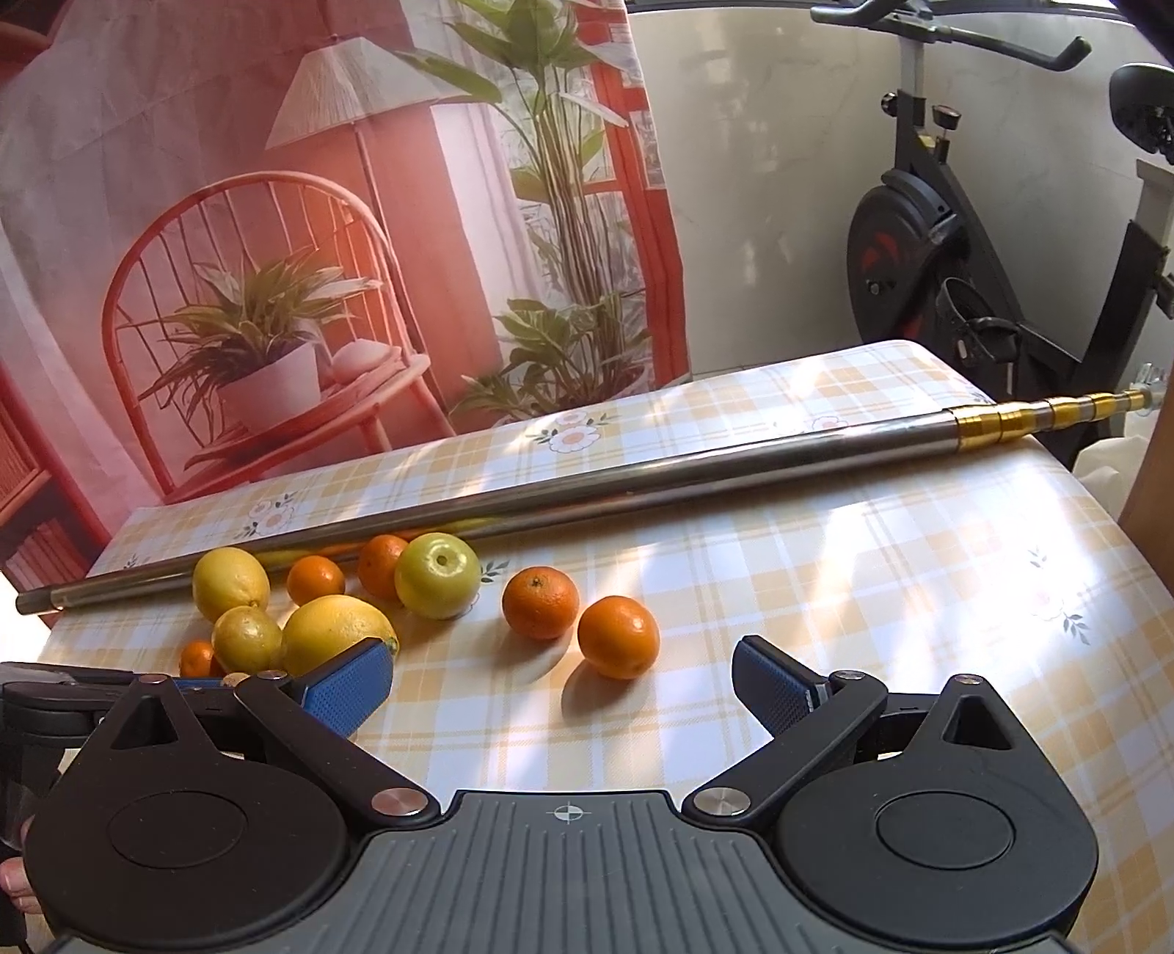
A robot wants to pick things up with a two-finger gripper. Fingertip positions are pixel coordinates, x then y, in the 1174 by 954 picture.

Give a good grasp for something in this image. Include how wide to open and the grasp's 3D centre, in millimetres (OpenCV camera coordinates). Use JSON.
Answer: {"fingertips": [[564, 669], [682, 637]], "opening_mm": 56, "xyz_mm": [28, 64, 245]}

